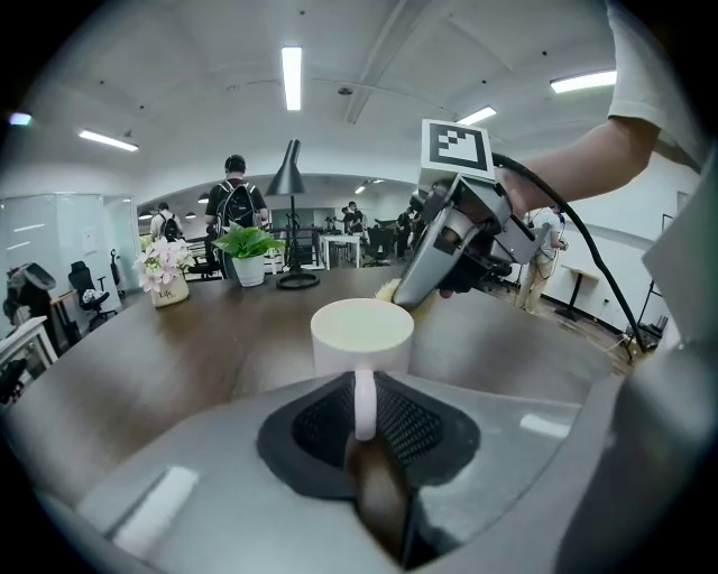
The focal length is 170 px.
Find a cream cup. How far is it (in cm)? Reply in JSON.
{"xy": [361, 338], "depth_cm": 11.5}
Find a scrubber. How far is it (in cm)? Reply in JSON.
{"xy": [390, 292], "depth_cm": 16.7}
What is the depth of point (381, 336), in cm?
11.6
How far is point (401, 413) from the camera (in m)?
0.077
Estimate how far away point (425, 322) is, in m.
0.307
